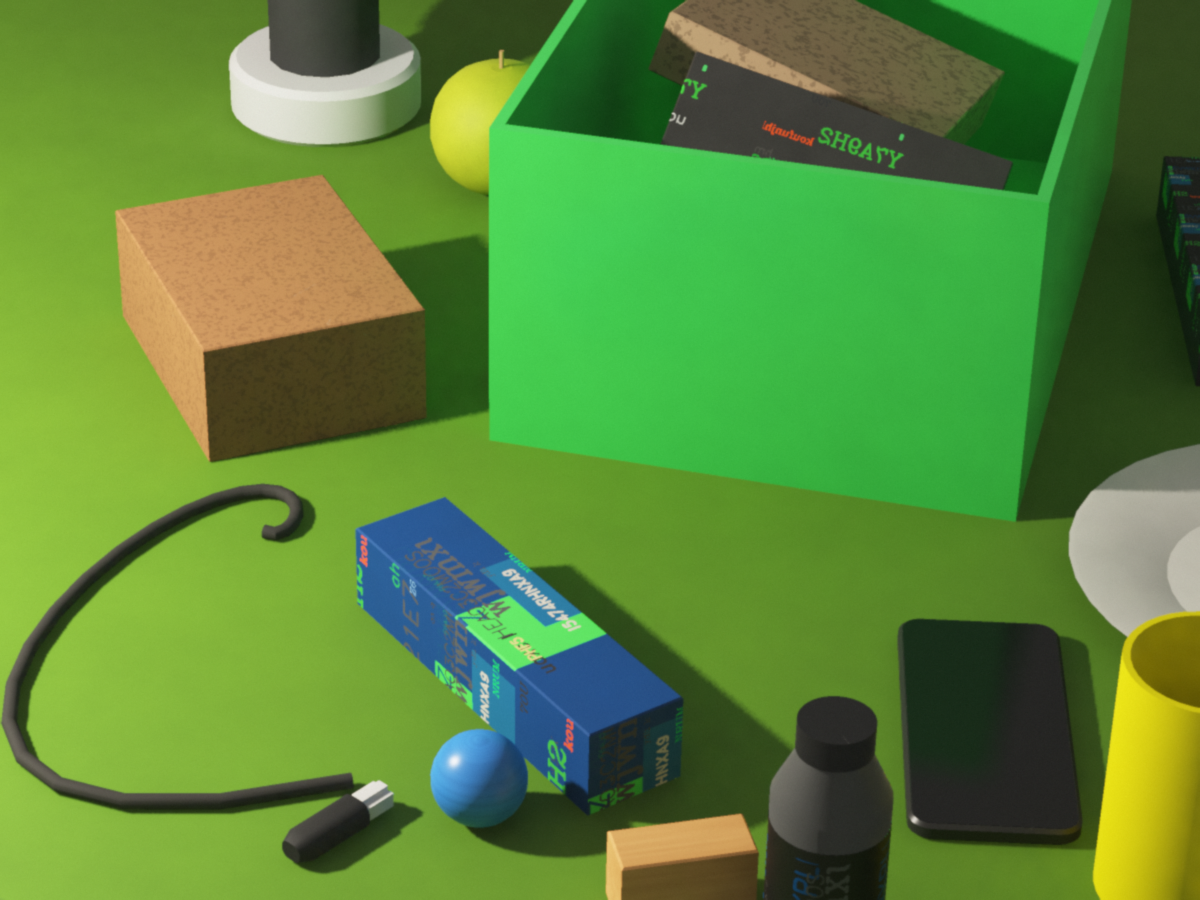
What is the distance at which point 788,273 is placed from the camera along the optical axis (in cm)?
144.3

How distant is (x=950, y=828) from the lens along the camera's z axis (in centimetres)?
127.4

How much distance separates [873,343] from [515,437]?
191 mm

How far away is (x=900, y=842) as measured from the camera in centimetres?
127.6

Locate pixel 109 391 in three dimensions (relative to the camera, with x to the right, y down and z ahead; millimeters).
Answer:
(-246, -29, 1567)

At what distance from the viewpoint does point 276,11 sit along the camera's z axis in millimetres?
1791

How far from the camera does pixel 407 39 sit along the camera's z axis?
1.846 m

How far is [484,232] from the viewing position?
1.717m

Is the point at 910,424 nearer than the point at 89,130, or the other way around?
the point at 910,424

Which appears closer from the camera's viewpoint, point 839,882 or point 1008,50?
point 839,882

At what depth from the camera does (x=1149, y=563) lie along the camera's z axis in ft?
4.722

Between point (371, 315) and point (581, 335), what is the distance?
10.4 cm

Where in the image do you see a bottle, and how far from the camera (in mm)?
(830, 809), 1158 mm

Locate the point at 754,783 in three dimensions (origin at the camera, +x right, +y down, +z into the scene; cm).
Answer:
(6.5, 14.0, 130.8)

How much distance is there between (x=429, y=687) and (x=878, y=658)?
0.200 metres

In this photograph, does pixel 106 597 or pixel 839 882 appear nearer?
pixel 839 882

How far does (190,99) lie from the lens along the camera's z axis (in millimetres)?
1852

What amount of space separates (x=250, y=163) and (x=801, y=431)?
44.7cm
